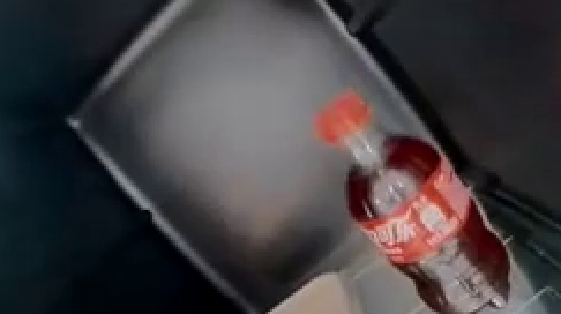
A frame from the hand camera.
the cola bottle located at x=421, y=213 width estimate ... 2.4in.
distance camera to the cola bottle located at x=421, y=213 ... 7.0in.
